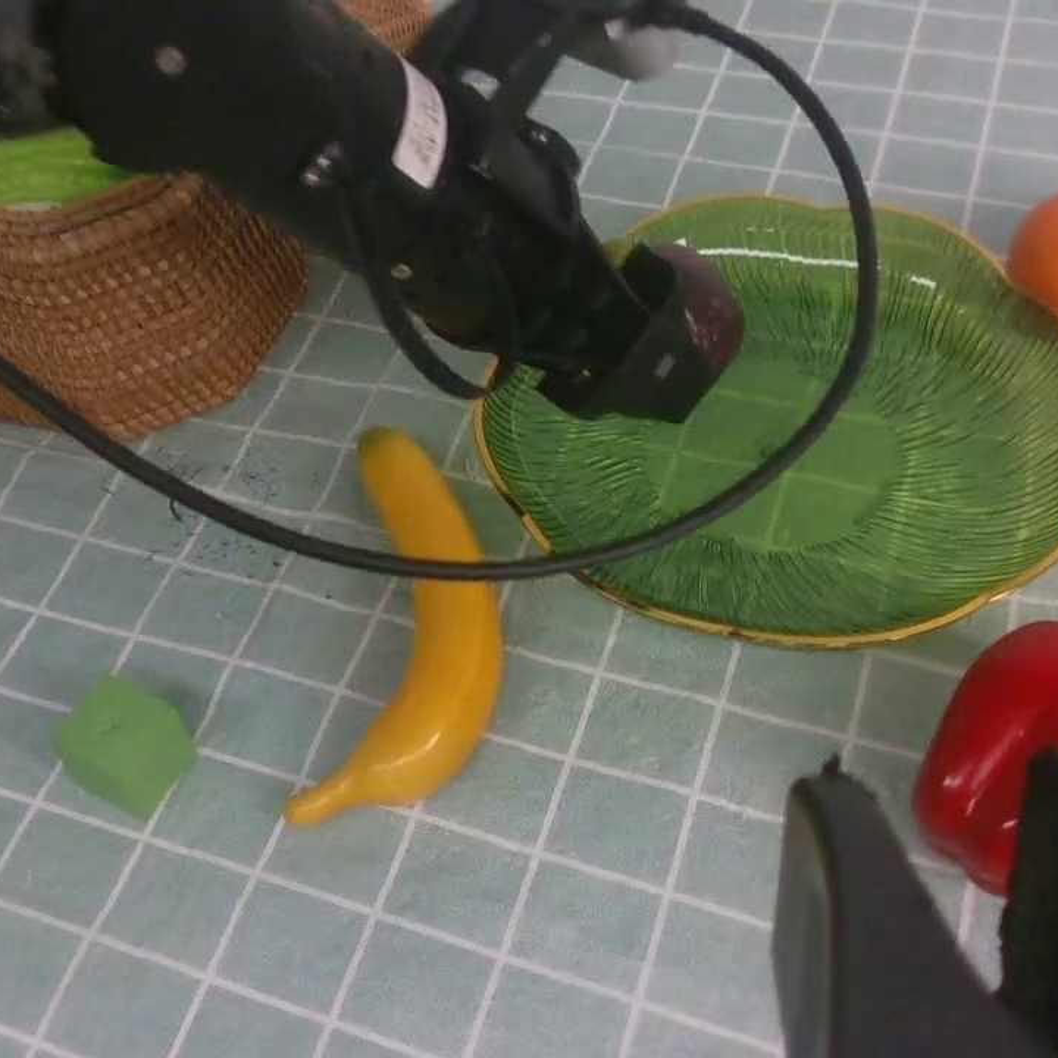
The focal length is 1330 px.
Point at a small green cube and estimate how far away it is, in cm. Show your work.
Pixel: (125, 742)
Endpoints: (78, 706), (175, 784)
Span in pixels = √((175 - 78)² + (784 - 706)²) = 124 px
Actual span ≈ 4.7 cm
Depth = focal length × actual span / span in pixels = 1330 × 4.7 / 124 = 50.4 cm
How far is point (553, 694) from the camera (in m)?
0.524
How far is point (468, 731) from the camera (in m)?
0.493
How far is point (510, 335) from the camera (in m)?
0.408
